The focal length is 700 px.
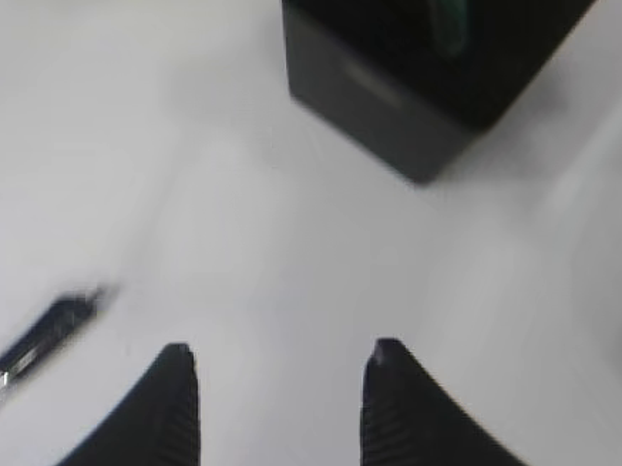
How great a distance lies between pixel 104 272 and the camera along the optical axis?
29.1cm

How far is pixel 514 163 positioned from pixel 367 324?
9.1cm

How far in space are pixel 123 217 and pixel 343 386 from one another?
0.116 m

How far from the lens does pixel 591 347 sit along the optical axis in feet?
0.939

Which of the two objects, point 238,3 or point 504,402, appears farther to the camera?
point 238,3

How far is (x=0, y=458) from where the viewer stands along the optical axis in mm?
283

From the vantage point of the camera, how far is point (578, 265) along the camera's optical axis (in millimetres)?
290

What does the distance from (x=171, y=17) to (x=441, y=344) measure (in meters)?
0.182

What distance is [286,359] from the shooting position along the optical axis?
11.26 inches

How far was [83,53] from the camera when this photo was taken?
0.995ft

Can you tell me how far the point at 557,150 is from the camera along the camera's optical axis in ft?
0.970

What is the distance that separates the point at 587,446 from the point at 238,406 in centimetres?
13.8

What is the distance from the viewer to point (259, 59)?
0.302 m

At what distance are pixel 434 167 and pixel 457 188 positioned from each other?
50 mm

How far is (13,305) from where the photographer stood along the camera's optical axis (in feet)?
0.950

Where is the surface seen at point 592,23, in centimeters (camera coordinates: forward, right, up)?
(30.4, 12.0, 8.9)

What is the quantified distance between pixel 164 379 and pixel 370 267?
0.195 m

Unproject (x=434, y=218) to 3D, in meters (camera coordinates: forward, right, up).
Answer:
(0.292, 0.051, 0.006)

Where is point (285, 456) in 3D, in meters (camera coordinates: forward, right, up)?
(0.282, -0.010, -0.089)
